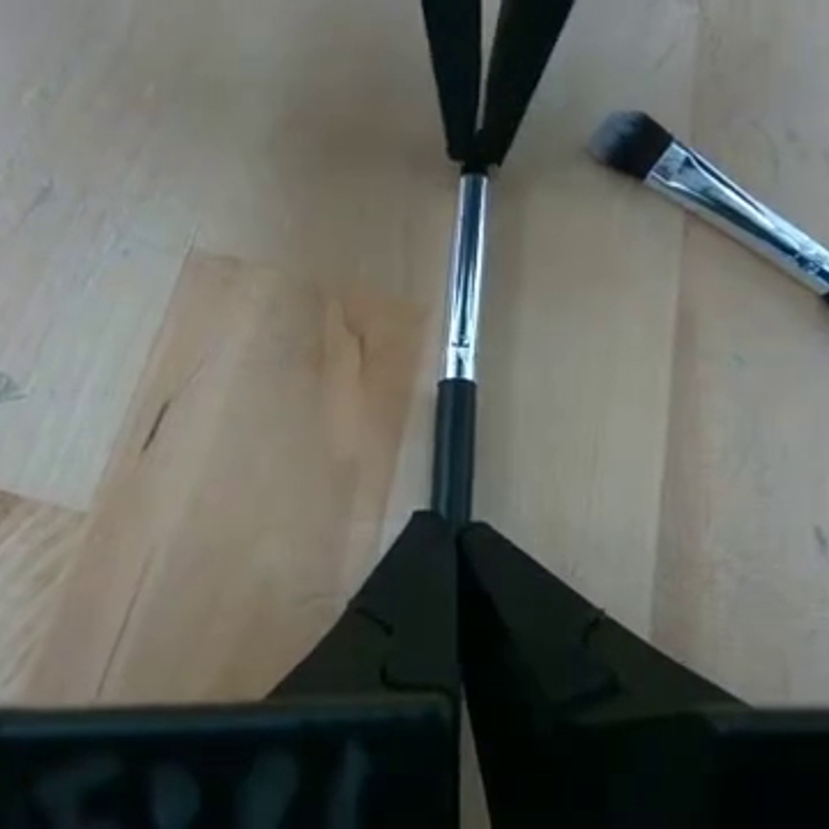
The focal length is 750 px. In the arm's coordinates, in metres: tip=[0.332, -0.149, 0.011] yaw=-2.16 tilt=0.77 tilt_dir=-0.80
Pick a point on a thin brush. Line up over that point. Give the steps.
Thin brush: at (454, 300)
Going straight down, the gripper lands at: (459, 553)
Offset right in the picture ≈ 0.001 m
Offset up in the picture ≈ 0.042 m
Picture right, in the arm's axes = (cos(yaw), sin(yaw)) = (cos(-2.16), sin(-2.16)) = (-0.556, -0.831)
Picture up, in the arm's axes = (-sin(yaw), cos(yaw)) = (0.831, -0.556)
Move = offset right * picture right + offset up * picture up = 0.001 * (-0.556, -0.831) + 0.042 * (0.831, -0.556) = (0.034, -0.024) m
Target = tip + move = (0.332, -0.149) + (0.034, -0.024) = (0.366, -0.173) m
Length of the move = sqrt(0.034^2 + (-0.024)^2) = 0.042 m
Already lined up (within 0.02 m)? 0.042 >= 0.02, so no
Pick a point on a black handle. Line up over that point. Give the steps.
Black handle: at (447, 470)
Going straight down, the gripper lands at: (459, 553)
Offset right in the picture ≈ -0.002 m
Offset up in the picture ≈ 0.012 m
Picture right, in the arm's axes = (cos(yaw), sin(yaw)) = (cos(-2.16), sin(-2.16)) = (-0.556, -0.831)
Picture up, in the arm's axes = (-sin(yaw), cos(yaw)) = (0.831, -0.556)
Move = offset right * picture right + offset up * picture up = -0.002 * (-0.556, -0.831) + 0.012 * (0.831, -0.556) = (0.011, -0.005) m
Target = tip + move = (0.332, -0.149) + (0.011, -0.005) = (0.343, -0.154) m
Length of the move = sqrt(0.011^2 + (-0.005)^2) = 0.012 m
Already lined up (within 0.02 m)? 0.012 < 0.02, so yes
